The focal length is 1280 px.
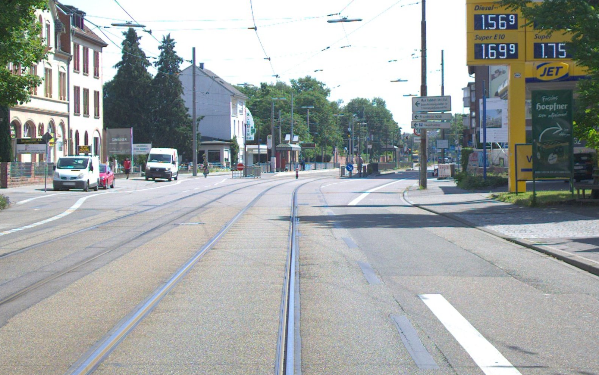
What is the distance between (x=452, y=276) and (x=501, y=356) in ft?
21.7

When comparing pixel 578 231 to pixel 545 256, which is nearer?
pixel 545 256

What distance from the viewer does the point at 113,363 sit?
10.1 metres

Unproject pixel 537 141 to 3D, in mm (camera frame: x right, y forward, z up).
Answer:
(8209, 44048, 1582)

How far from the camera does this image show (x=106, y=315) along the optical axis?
12871mm

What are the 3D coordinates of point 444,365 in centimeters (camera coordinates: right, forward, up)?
(109, 965, -133)

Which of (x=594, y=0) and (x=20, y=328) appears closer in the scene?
(x=20, y=328)

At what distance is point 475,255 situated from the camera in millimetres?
20258

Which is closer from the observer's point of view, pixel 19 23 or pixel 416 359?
pixel 416 359

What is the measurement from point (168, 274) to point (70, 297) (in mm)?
2896

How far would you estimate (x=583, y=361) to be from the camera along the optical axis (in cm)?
1000

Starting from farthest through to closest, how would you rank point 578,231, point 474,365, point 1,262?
point 578,231 → point 1,262 → point 474,365

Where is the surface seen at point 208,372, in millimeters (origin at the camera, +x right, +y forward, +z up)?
(-658, 9268, -1325)

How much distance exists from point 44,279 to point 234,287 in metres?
2.90

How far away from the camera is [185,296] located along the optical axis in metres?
14.7

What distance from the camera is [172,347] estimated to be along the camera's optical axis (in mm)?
10632

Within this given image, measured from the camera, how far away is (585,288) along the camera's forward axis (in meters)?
15.4

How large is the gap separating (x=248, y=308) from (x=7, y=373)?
4.22 m

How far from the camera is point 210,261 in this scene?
19906 millimetres

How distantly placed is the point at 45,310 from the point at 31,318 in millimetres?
546

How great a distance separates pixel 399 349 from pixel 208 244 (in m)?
13.4

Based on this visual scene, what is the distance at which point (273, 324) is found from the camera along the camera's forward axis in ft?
39.4

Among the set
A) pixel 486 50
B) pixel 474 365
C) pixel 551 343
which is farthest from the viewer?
pixel 486 50
